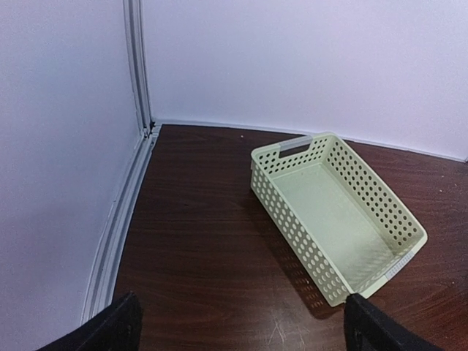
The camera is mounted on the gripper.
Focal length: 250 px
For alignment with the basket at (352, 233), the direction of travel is right.
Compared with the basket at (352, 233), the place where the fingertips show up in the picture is lower.
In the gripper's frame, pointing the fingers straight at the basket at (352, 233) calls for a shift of 0.206 m to the right and 0.174 m down.
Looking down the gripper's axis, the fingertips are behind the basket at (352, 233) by 0.286 m.
